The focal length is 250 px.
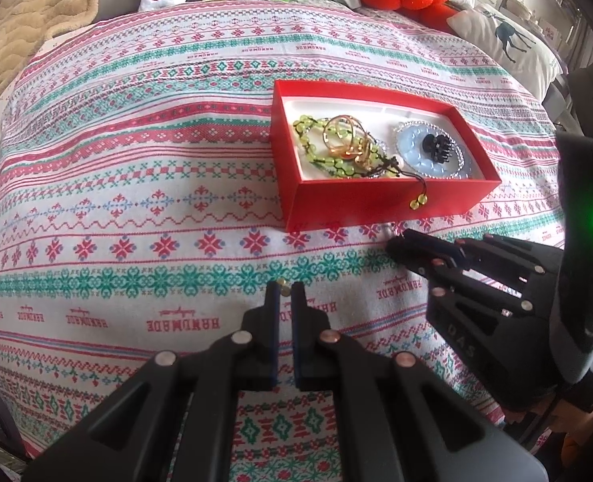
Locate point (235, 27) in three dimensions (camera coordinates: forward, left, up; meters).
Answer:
(0.242, 0.082, 0.300)

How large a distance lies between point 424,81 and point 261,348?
0.417 m

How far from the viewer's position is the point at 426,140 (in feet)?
0.553

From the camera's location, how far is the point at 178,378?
0.203 feet

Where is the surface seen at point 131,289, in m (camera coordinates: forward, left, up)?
(0.115, 0.093, -0.029)

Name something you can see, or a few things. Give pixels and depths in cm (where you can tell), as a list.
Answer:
- small gold earring (281, 283)
- red box (374, 208): 15.2 cm

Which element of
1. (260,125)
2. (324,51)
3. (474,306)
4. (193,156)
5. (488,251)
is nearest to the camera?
(474,306)

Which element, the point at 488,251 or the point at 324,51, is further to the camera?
the point at 324,51

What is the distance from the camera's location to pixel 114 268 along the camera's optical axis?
11.7 centimetres

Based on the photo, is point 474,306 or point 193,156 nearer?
point 474,306

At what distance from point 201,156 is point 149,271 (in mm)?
95

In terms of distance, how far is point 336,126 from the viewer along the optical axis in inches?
5.92

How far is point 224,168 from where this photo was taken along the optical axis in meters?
0.170

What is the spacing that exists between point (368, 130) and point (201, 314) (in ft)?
0.549

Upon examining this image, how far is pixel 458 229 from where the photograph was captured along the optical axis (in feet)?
0.618

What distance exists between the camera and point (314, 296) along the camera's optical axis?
0.487 ft

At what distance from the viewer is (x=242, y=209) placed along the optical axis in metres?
0.159

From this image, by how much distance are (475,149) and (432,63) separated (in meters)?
0.276
